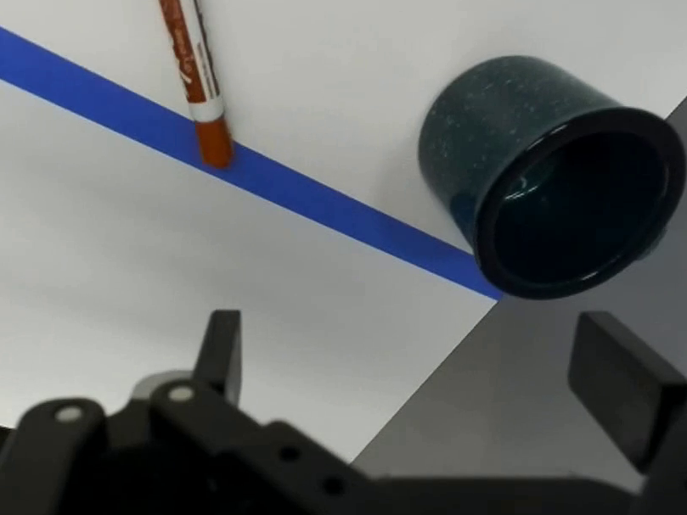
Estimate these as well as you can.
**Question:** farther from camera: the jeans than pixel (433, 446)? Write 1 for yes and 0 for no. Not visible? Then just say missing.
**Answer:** missing

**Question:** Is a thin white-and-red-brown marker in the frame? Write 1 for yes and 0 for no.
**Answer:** 1

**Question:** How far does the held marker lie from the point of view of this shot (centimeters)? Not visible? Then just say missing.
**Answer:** missing

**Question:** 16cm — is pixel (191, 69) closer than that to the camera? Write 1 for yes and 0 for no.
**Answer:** 0

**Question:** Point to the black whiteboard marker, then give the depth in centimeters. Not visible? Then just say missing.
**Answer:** missing

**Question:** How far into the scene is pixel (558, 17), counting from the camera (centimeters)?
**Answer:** Roughly 33.5cm.

